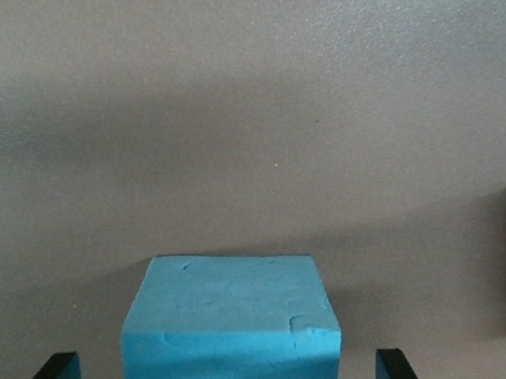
[request] how far the light blue block at pixel [232, 369] from gripper fingers
Tell me briefly.
[reply] About 0.027 metres from the light blue block at pixel [232, 369].
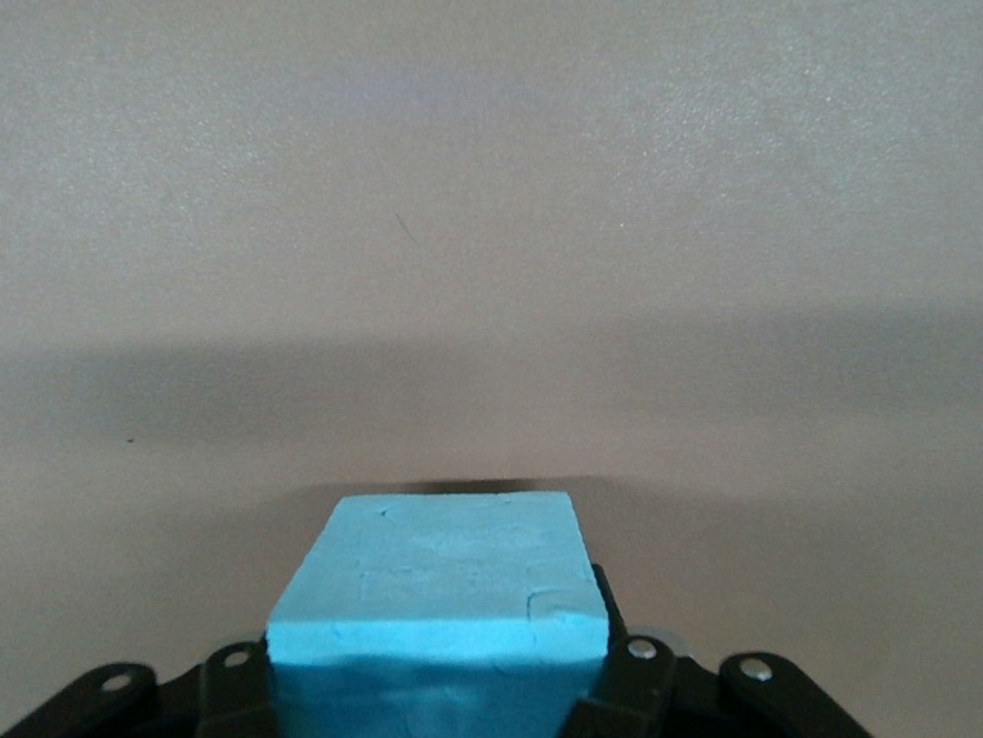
[request] how far the light blue cube at pixel [436, 624] from gripper fingers
Tell me briefly.
[reply] About 0.060 metres from the light blue cube at pixel [436, 624].
